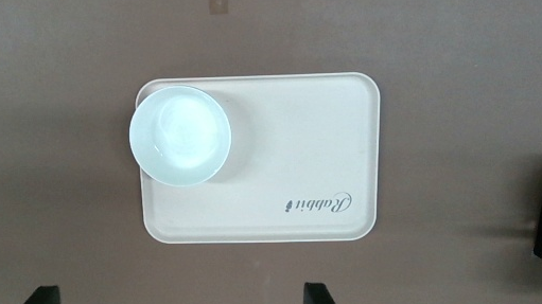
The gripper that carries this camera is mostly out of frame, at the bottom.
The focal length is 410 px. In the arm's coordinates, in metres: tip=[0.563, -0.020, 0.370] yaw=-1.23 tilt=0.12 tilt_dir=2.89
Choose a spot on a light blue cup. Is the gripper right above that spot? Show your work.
Light blue cup: at (179, 129)
Spot straight below the gripper: (220, 135)
Offset right in the picture ~ -0.052 m
Offset up in the picture ~ 0.005 m
Picture right, in the arm's axes = (cos(yaw), sin(yaw)) = (cos(-1.23), sin(-1.23)) = (0.334, -0.942)
Picture up, in the arm's axes = (-sin(yaw), cos(yaw)) = (0.942, 0.334)
Move = offset right * picture right + offset up * picture up = -0.052 * (0.334, -0.942) + 0.005 * (0.942, 0.334) = (-0.013, 0.051) m
New position = tip + move = (0.563, -0.020) + (-0.013, 0.051) = (0.550, 0.031) m
Distance to move = sqrt((-0.013)**2 + 0.051**2) = 0.053 m
Lined up (within 0.02 m)? 0.053 >= 0.02, so no
